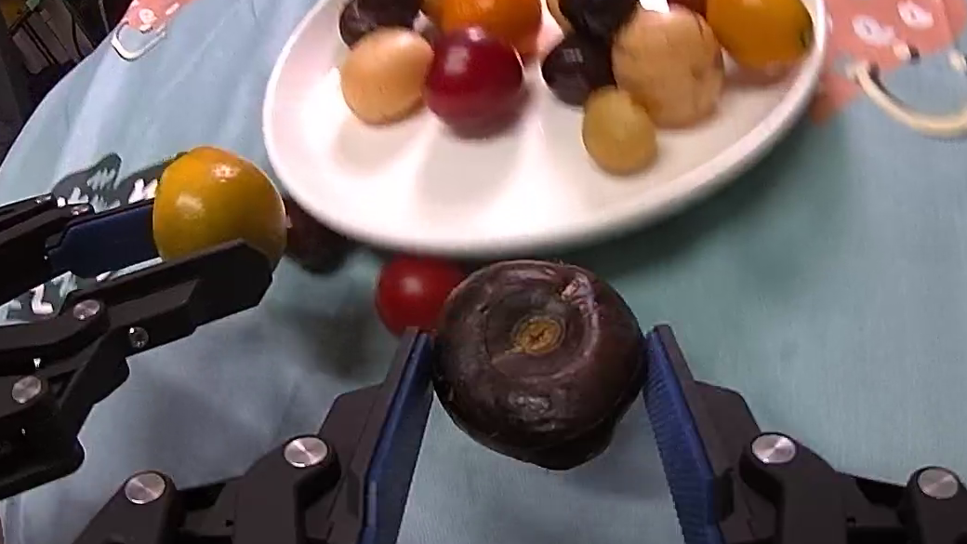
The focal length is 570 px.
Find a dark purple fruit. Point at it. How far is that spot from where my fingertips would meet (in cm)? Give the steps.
Where the fingertips would meet: pixel (547, 355), depth ≈ 12.9 cm
Dark purple fruit: pixel (538, 360), depth ≈ 11.1 cm
Forward = object depth - fingertip depth = 11.1 - 12.9 = -1.8 cm
Right of the fingertips ≈ -0.2 cm
Down from the fingertips ≈ -0.4 cm
Straight-line distance = √(forward² + right² + down²) = √((-1.8)² + (-0.2)² + (-0.4)²) = 1.9 cm
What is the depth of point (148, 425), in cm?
18.2
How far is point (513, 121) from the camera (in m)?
0.24
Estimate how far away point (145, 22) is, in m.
0.44
